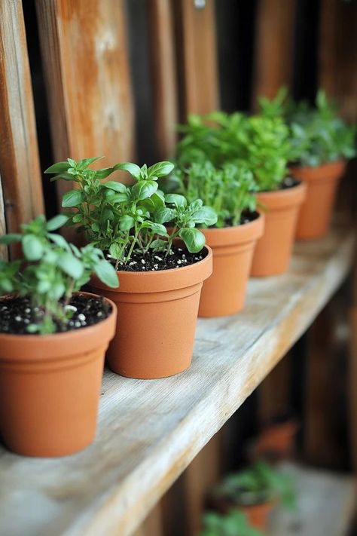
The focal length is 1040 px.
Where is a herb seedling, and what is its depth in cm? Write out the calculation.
Position in the image: (131, 209)
Opposite edges: (45, 172), (203, 235)
Apparent span = √((203 − 45)² + (235 − 172)²) = 170 px
True span ≈ 14.8 cm
Distance from the camera = focal length × true span ÷ apparent span = 1040 × 14.8 ÷ 170 = 90.5 cm
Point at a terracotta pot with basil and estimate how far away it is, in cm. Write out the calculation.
Position in the image: (144, 262)
Opposite edges: (117, 164), (173, 374)
Apparent span = √((173 − 117)² + (374 − 164)²) = 217 px
True span ≈ 18.9 cm
Distance from the camera = focal length × true span ÷ apparent span = 1040 × 18.9 ÷ 217 = 90.6 cm
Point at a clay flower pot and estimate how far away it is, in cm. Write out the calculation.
Position in the image: (155, 320)
Opposite edges: (129, 377), (208, 247)
Apparent span = √((208 − 129)² + (377 − 247)²) = 152 px
True span ≈ 13.2 cm
Distance from the camera = focal length × true span ÷ apparent span = 1040 × 13.2 ÷ 152 = 90.3 cm
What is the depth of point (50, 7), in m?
0.97
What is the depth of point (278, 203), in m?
1.14
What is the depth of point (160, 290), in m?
0.89
